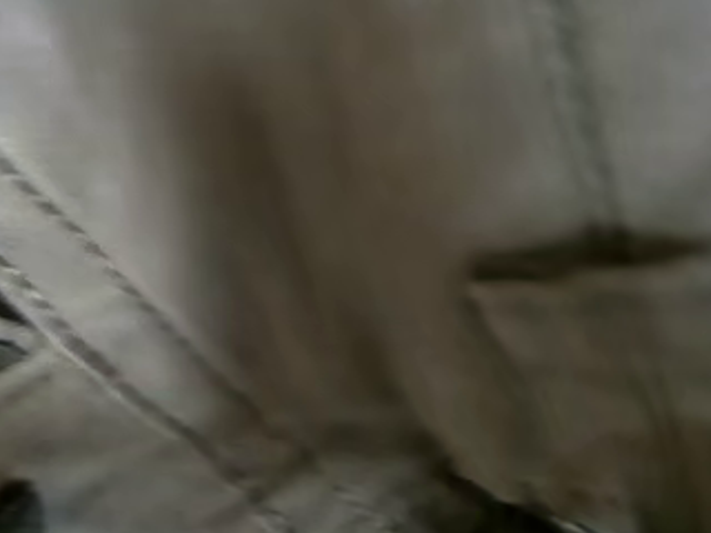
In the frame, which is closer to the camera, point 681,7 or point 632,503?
point 681,7

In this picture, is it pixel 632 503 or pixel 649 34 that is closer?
pixel 649 34

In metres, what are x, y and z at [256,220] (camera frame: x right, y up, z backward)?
(-0.012, 0.005, -0.086)

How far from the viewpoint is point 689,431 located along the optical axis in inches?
3.79

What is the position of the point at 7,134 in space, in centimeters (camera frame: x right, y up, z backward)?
(-3.8, 1.5, -7.5)

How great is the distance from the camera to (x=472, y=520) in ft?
0.33

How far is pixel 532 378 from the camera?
0.308ft

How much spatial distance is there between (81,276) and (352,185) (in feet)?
0.11

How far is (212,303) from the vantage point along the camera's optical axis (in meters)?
0.09

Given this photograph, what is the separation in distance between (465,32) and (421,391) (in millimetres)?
44

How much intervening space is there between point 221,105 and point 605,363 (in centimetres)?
5.6

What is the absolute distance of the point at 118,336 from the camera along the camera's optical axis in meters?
0.09

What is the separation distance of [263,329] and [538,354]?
1.35 inches

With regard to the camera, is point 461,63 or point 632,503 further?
point 632,503

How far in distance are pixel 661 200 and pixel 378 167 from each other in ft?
0.10

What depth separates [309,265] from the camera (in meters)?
0.09

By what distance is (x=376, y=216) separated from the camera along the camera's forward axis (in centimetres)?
8.6

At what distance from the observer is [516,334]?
92 millimetres

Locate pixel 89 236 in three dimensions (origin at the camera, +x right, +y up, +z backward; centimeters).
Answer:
(-3.1, 0.3, -8.1)

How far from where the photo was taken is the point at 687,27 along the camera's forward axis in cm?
7.7

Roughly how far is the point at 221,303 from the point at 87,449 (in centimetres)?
2.7
